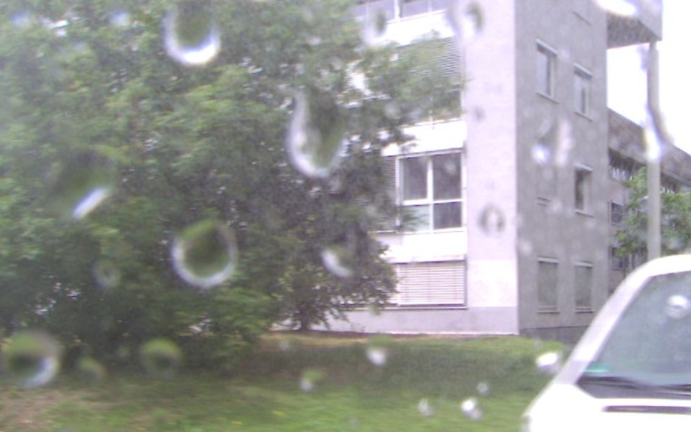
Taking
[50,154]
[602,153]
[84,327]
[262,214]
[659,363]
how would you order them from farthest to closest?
1. [602,153]
2. [84,327]
3. [262,214]
4. [50,154]
5. [659,363]

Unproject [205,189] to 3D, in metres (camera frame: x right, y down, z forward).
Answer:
(-1.86, -0.32, 11.12)

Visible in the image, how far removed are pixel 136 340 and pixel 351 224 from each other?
12.5 ft

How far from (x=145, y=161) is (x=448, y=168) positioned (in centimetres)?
1699

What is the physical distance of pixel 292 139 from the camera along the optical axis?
1017cm

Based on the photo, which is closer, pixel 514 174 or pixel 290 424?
pixel 290 424

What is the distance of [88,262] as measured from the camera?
10.2m

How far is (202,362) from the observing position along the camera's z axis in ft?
36.1

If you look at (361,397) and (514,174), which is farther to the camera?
(514,174)

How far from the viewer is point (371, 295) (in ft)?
65.9

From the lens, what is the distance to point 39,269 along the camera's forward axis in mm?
9771

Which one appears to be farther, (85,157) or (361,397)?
(361,397)

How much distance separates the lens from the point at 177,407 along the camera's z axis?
8631 millimetres

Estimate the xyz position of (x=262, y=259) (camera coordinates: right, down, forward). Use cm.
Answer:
(-103, 55, 1018)

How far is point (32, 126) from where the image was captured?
8405mm

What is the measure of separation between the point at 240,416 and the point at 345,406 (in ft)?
3.83

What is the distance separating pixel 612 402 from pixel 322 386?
6667 millimetres

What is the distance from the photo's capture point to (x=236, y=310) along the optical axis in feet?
31.1

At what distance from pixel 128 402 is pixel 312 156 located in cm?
372

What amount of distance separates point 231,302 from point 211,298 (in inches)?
27.0

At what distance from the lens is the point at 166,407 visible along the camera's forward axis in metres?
8.59

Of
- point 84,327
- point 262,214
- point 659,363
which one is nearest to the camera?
point 659,363

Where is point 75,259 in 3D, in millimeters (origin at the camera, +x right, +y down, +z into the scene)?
(-2858, 481, 8858)
